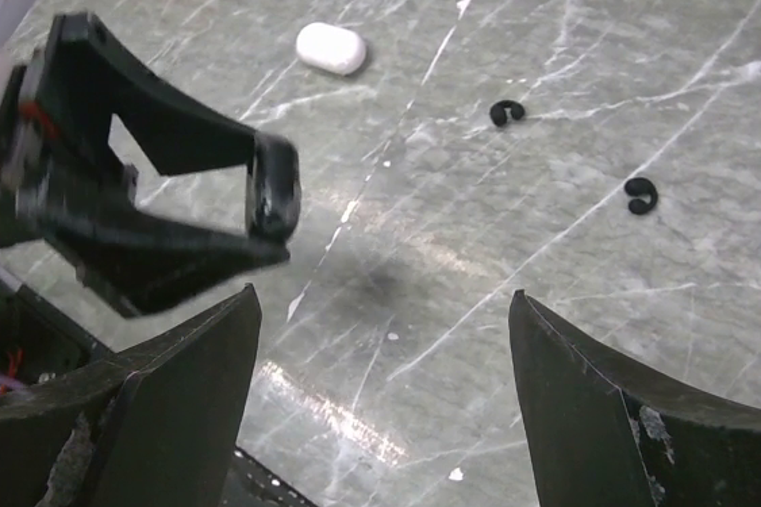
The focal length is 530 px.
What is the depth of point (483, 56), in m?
0.449
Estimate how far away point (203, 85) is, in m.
0.522
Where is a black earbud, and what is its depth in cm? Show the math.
Position in the image: (638, 185)
Opposite edges: (638, 177), (646, 212)
Span in pixels = sqrt((646 - 638)^2 + (212 - 177)^2) = 36 px
Real span: about 2.7 cm
Depth = focal length * real span / span in pixels = 530 * 2.7 / 36 = 39.8 cm
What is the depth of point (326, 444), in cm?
39.6
